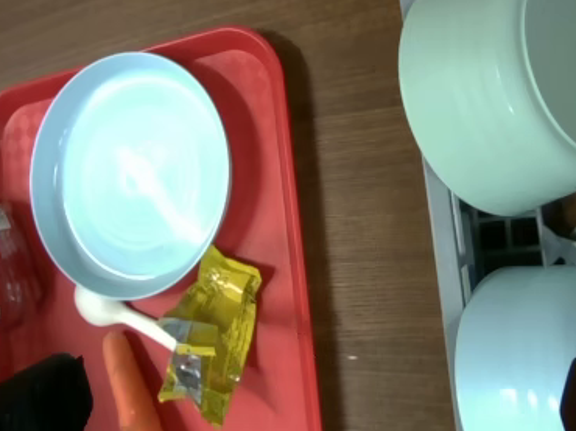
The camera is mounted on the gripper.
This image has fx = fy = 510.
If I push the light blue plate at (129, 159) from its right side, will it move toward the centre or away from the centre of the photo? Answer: away from the centre
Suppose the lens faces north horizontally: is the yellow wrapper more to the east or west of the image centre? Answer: west
